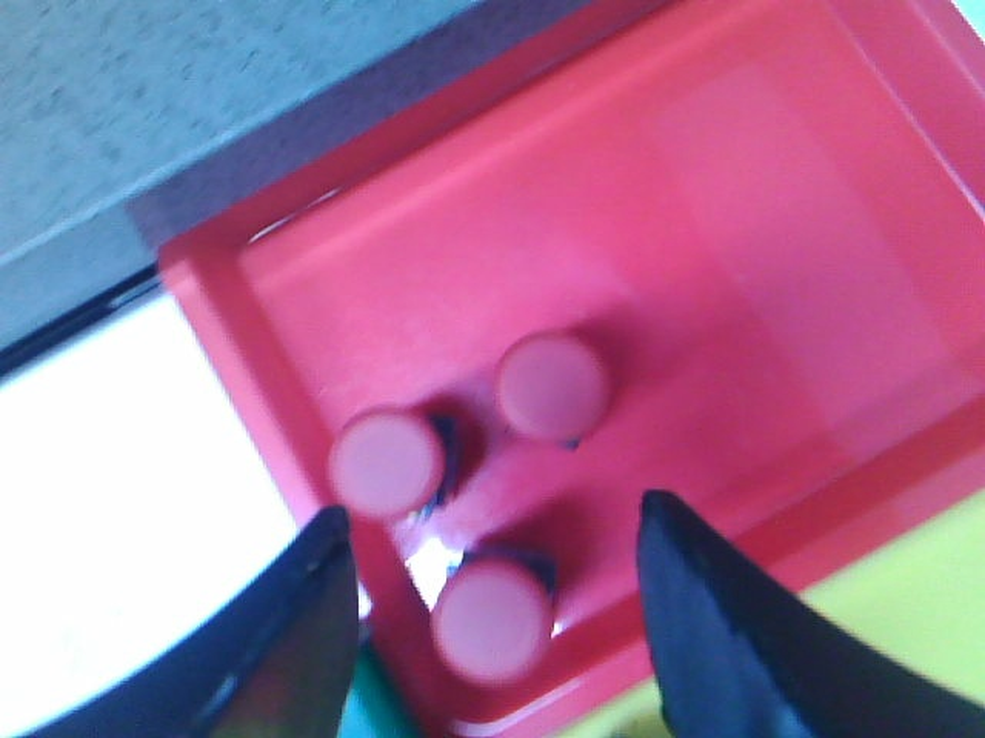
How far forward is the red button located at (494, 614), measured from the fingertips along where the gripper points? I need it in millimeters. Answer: 94
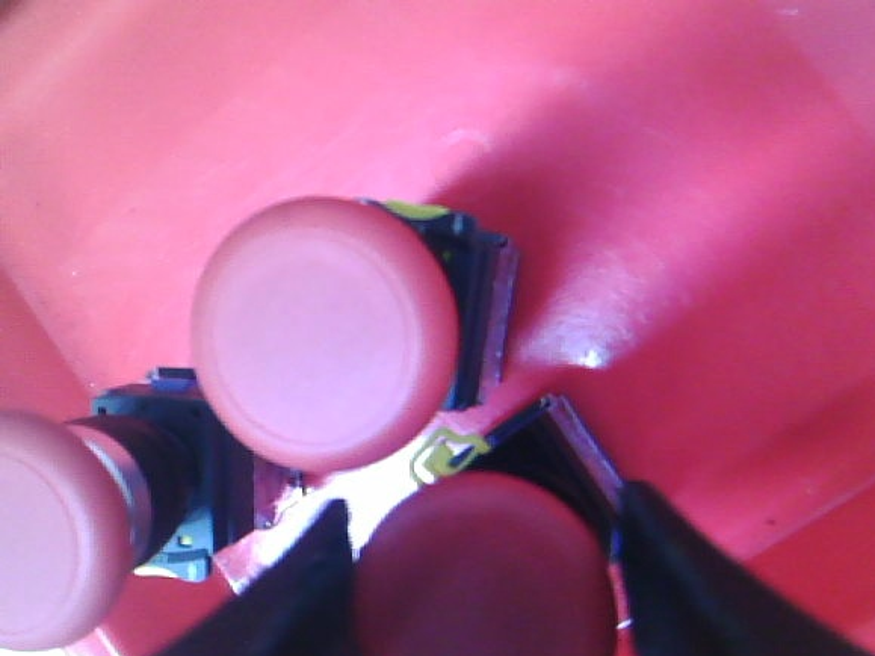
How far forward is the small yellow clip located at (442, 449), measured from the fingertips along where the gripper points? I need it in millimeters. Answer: 58
